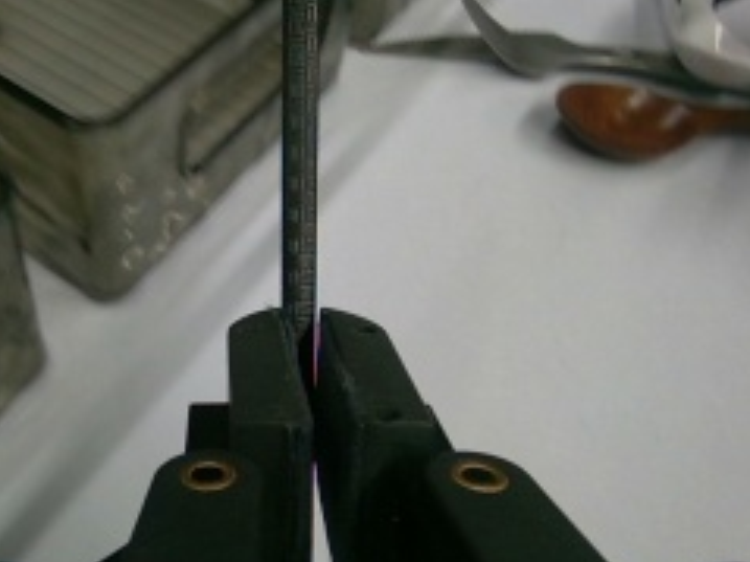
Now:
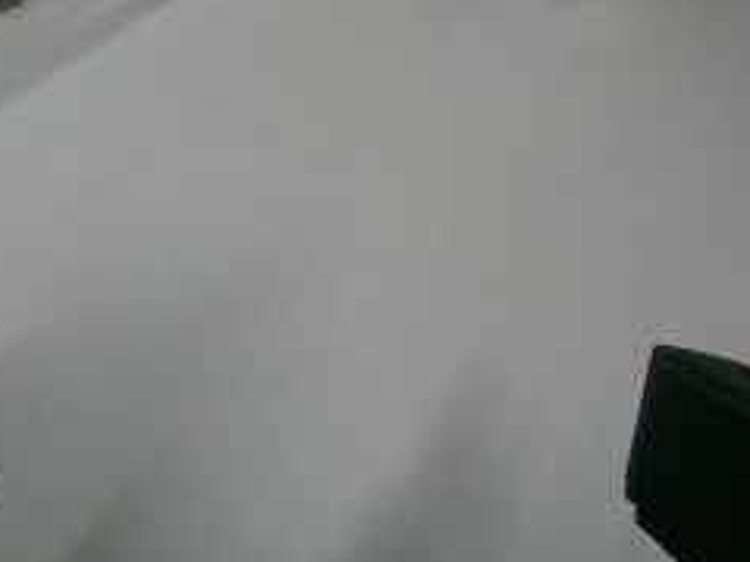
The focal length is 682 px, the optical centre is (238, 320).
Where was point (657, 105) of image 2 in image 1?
[711, 355]
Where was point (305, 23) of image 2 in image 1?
[393, 286]
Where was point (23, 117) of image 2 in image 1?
[161, 436]
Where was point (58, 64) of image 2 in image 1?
[181, 364]
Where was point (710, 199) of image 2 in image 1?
out of view
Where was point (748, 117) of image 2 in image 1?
out of view
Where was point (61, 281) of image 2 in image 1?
out of view
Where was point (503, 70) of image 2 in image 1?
[573, 327]
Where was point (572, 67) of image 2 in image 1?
[634, 315]
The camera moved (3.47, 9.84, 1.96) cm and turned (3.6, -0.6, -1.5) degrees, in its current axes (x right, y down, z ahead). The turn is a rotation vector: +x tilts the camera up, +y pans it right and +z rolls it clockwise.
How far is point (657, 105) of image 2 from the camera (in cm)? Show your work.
Same point in image 1: (711, 355)
Lens distortion: small
With the camera's turn undone = (711, 355) rotated by (-3.6, 0.6, 1.5) degrees = (723, 411)
Parallax in y = 411 − 105 = 306 px
Pixels from centre = 411 − 320 = 91 px
Depth = (focal length × move down − pixels from centre × move ahead) / parallax = (682 × 9.84 − 91 × 1.96) / 306 = (6710.88 − 178.36) / 306 = 6532.52 / 306 = 21.3 cm
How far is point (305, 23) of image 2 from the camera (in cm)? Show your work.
Same point in image 1: (393, 286)
Lens distortion: small
With the camera's turn undone = (393, 286) rotated by (-3.6, 0.6, 1.5) degrees = (401, 333)
Parallax in y = 333 − 23 = 310 px
Pixels from centre = 333 − 320 = 13 px
Depth = (focal length × move down − pixels from centre × move ahead) / parallax = (682 × 9.84 − 13 × 1.96) / 310 = (6710.88 − 25.48) / 310 = 6685.4 / 310 = 21.6 cm
